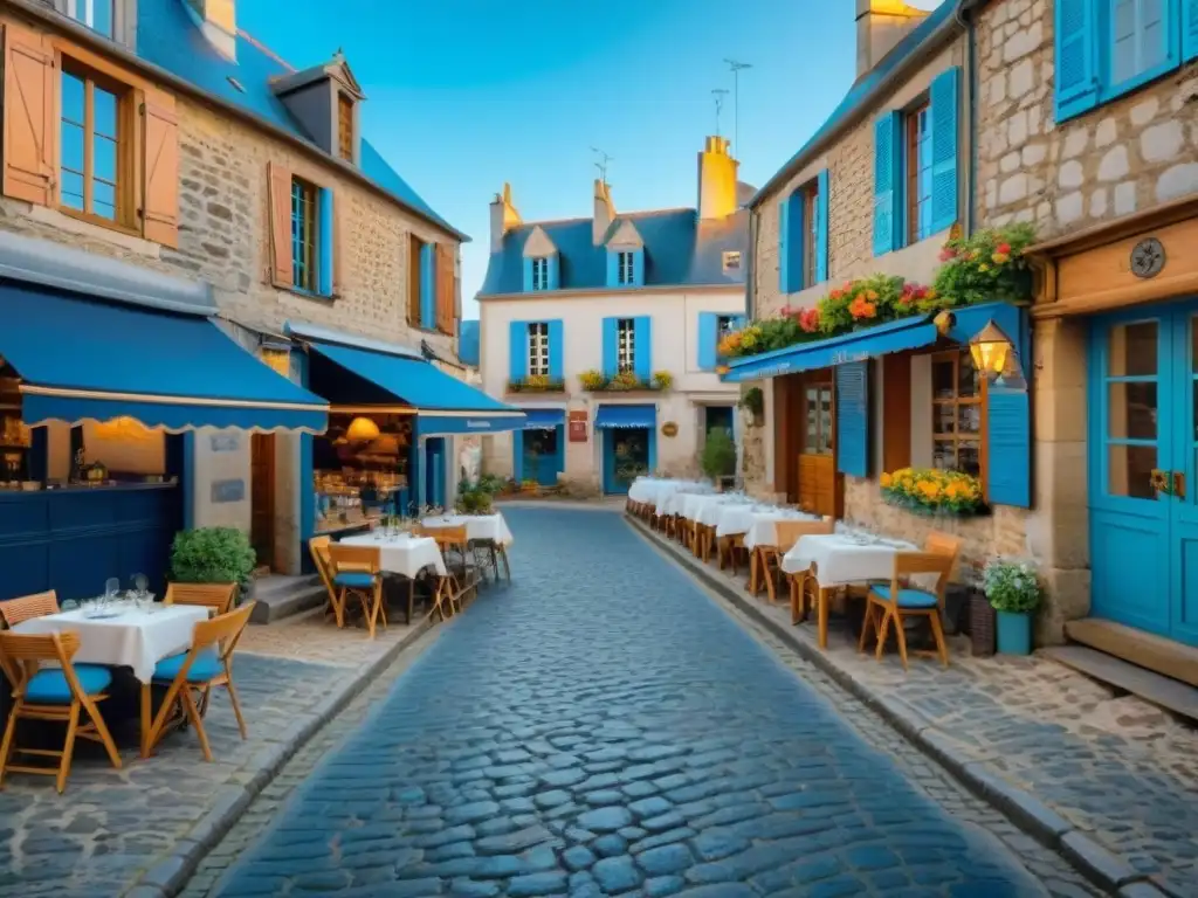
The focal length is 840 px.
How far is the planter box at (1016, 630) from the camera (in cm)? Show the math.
Endpoints: (1013, 611), (1013, 655)
Physical size ≈ 32.9 cm
Size in the image = 655 - 611 = 44 px
Depth = focal length × physical size / size in the image = 840 × 32.9 / 44 = 628.1 cm
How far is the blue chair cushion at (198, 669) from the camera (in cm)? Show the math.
Endpoints: (152, 677), (223, 664)
Physical size ≈ 39.7 cm
Size in the image = √((223 - 152)² + (677 - 664)²) = 72 px
Depth = focal length × physical size / size in the image = 840 × 39.7 / 72 = 463.2 cm
